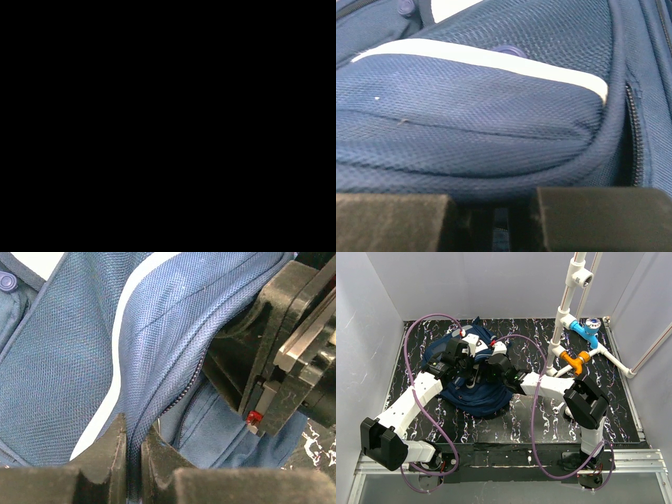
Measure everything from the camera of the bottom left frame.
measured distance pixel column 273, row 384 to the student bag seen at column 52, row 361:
5.3 inches
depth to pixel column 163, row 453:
3.5 inches
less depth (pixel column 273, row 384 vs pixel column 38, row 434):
pixel column 273, row 384
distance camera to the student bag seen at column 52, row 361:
7.0 inches
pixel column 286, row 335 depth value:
4.2 inches
